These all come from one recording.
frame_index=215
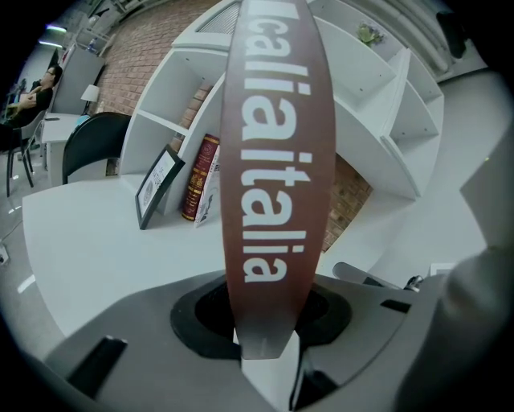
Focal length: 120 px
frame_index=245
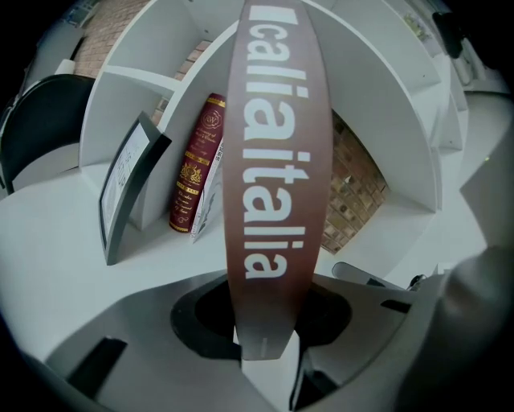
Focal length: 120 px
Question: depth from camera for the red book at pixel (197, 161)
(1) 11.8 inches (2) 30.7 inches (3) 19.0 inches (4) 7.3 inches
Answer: (4)

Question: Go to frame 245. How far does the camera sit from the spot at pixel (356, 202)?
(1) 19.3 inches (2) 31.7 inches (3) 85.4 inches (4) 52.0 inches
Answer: (1)

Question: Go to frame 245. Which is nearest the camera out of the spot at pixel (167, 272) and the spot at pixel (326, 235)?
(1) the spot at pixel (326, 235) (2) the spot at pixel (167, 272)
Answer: (2)

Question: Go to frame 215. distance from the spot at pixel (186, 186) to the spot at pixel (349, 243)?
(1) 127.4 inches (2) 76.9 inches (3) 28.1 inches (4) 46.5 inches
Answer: (3)

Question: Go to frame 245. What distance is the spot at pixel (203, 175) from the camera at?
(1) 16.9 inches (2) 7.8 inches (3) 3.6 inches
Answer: (2)

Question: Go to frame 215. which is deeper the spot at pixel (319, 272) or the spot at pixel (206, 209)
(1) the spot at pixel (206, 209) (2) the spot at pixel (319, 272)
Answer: (2)

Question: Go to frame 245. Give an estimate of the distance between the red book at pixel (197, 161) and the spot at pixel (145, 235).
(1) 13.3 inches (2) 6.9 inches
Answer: (2)

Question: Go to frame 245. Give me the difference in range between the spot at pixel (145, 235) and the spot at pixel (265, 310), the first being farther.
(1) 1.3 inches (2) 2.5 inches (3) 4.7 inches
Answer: (3)

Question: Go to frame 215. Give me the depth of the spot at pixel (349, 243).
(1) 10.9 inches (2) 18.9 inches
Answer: (2)

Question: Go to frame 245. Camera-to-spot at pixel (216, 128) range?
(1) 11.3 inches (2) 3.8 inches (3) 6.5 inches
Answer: (3)

